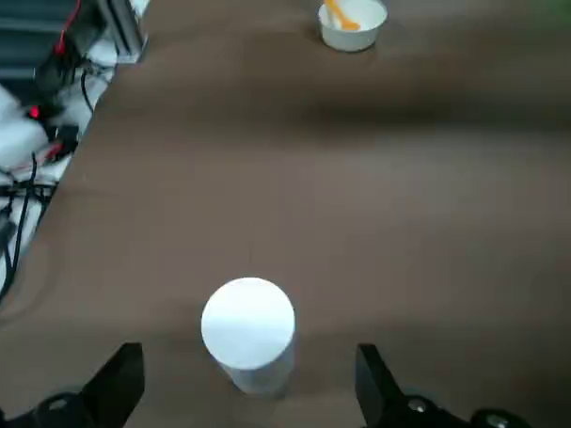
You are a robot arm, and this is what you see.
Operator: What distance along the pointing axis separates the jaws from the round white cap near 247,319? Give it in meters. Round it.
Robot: Roughly 0.07 meters.
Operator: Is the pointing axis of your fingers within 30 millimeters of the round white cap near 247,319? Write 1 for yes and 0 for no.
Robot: 1
